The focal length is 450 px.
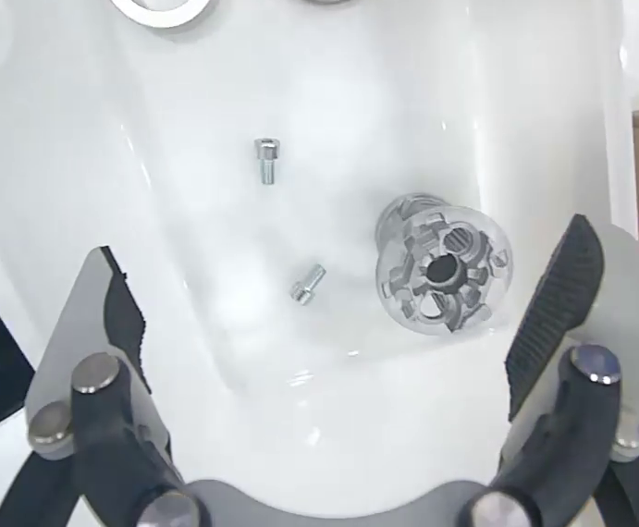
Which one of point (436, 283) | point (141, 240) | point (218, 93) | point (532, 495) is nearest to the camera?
point (532, 495)

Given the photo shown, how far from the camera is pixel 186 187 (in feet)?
0.758

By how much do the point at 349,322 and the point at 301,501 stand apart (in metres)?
0.133

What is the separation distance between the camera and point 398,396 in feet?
0.928

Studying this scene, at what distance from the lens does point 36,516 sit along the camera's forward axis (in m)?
0.081

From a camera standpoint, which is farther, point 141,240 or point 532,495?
point 141,240

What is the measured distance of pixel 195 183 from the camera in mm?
230

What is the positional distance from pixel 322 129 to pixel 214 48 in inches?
2.53

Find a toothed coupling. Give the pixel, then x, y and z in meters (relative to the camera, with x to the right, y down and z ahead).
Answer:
(444,270), at (0.051, 0.005, 0.186)

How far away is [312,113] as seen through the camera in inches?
8.50

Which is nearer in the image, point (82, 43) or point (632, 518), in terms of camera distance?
point (632, 518)

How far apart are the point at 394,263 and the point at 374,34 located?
110mm

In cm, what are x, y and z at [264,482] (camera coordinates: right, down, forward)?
(-3.6, 13.8, 30.7)

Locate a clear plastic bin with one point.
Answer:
(592,19)

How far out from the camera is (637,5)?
192 mm

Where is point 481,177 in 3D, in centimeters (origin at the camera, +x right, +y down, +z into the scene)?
(8.5, -4.3, 22.9)

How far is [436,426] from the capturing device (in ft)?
0.957

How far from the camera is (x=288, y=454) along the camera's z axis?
299 millimetres

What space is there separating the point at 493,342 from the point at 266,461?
158 millimetres
